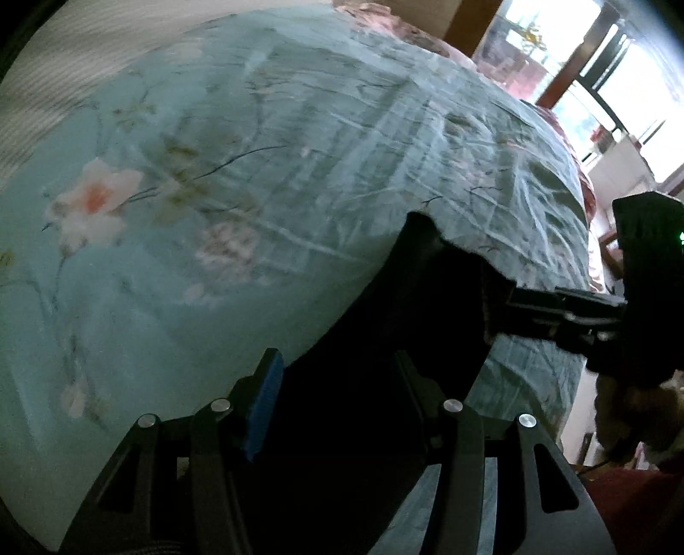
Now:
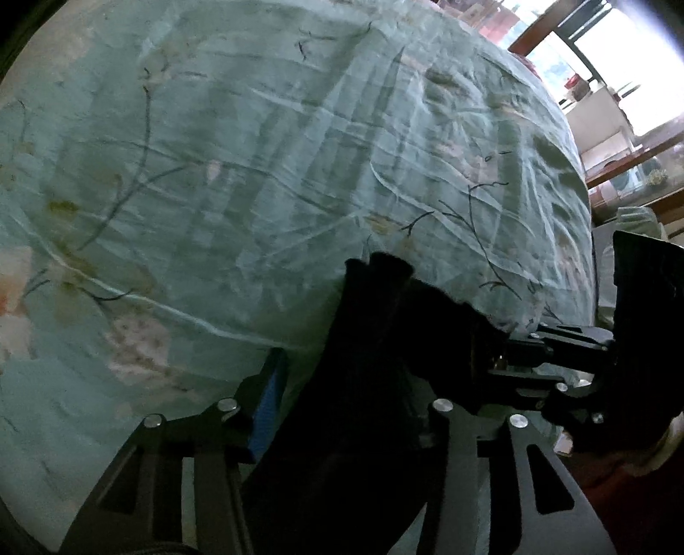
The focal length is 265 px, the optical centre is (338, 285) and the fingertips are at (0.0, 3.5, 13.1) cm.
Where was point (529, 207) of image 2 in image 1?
[520, 206]
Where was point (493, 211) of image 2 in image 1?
[489, 203]
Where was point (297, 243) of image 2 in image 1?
[355, 197]
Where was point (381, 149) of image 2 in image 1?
[410, 157]
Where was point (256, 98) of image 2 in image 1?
[332, 117]
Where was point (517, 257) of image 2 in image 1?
[508, 235]
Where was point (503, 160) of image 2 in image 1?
[501, 175]
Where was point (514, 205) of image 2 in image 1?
[506, 202]
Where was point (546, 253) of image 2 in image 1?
[535, 240]
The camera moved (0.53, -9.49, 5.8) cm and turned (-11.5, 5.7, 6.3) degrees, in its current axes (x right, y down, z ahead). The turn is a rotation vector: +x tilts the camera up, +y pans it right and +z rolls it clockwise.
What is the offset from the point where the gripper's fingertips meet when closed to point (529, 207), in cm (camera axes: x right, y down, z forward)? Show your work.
Match in image 1: (520, 206)
Lens distortion: too large to triangulate
Estimated depth ~ 18.8 cm
Right of the camera ~ 17.6 cm
Down from the camera ~ -7.2 cm
Offset = (right, down, depth) - fingertips = (17.6, -7.2, 18.8) - (0.0, 3.5, 13.1) = (17.6, -10.7, 5.7) cm
Would the fingertips close on that exact spot? no
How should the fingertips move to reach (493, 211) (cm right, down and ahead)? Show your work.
Match in image 1: (489, 203)
Lens distortion: too large to triangulate
Estimated depth ~ 17.7 cm
Right of the camera ~ 12.3 cm
Down from the camera ~ -5.9 cm
Offset = (right, down, depth) - fingertips = (12.3, -5.9, 17.7) - (0.0, 3.5, 13.1) = (12.3, -9.4, 4.6) cm
Would the fingertips close on that exact spot? no
